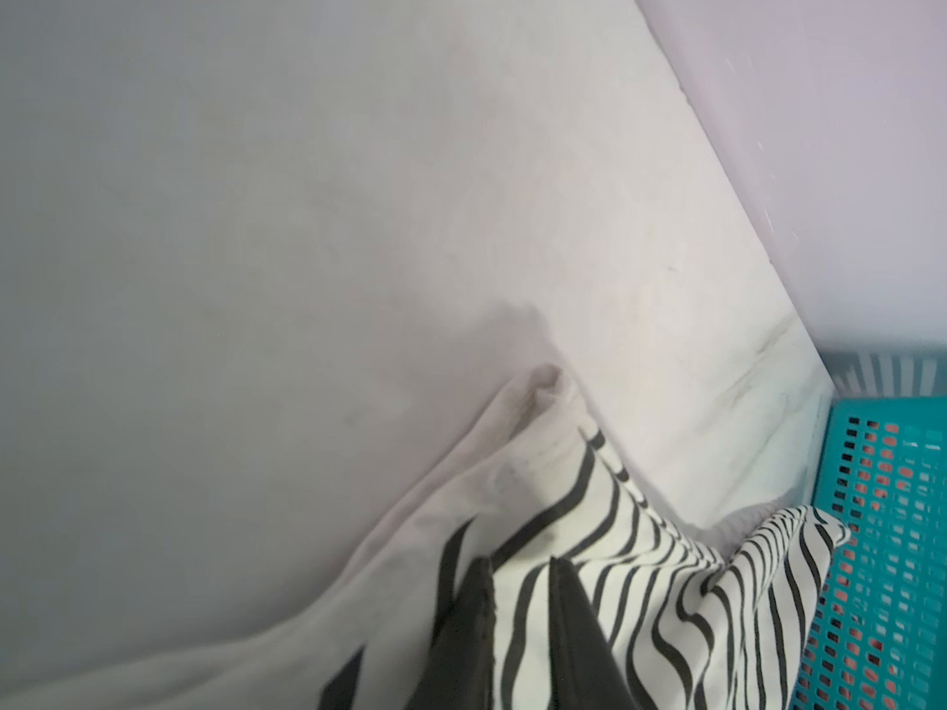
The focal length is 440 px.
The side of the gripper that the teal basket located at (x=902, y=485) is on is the right.
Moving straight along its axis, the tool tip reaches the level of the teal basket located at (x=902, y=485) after 20 cm.
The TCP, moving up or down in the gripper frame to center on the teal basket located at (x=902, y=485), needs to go 17 cm down.
